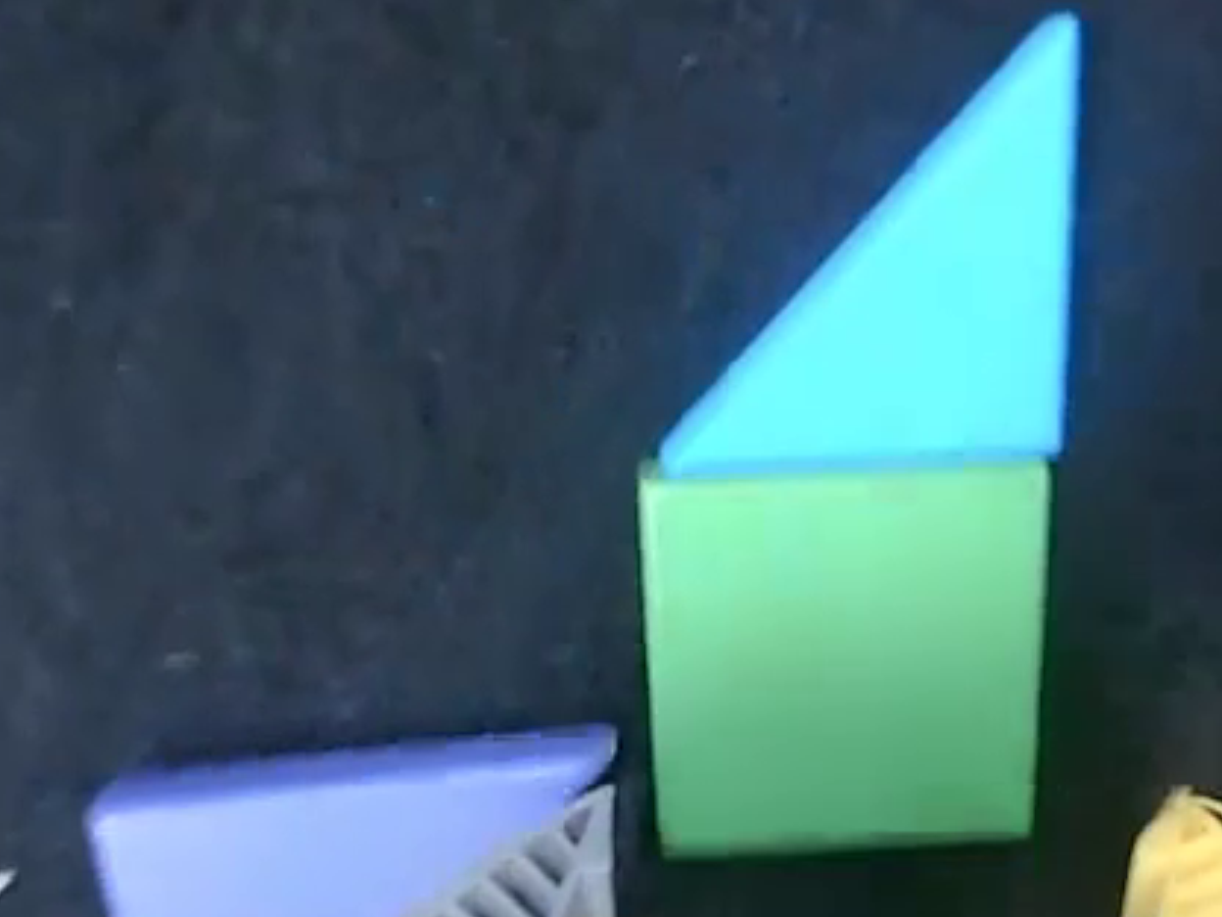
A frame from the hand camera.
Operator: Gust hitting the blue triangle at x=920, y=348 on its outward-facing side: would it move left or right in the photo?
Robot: Left.
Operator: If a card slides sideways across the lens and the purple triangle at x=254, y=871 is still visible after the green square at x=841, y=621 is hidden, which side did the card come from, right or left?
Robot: Right.
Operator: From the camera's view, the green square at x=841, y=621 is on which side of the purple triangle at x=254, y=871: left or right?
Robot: Right.
